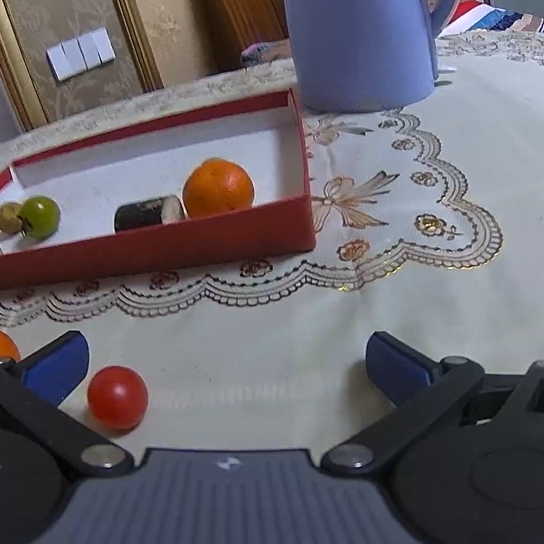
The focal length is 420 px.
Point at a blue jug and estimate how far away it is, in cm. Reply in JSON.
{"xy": [363, 30], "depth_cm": 34.2}
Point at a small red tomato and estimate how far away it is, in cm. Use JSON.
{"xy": [118, 393], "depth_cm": 15.2}
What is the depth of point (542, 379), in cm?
6.8
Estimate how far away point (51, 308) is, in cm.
24.4
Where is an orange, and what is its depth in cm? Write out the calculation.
Position in the image: (218, 185)
Endpoints: (182, 193), (250, 178)
Size in the image = √((250 - 182)² + (193 - 178)²) = 70 px
Actual size ≈ 4.2 cm
Distance = focal length × actual size / size in the image = 420 × 4.2 / 70 = 25.2 cm
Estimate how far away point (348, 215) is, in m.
0.24
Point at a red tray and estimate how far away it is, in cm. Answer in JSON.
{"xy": [92, 175], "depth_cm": 40.5}
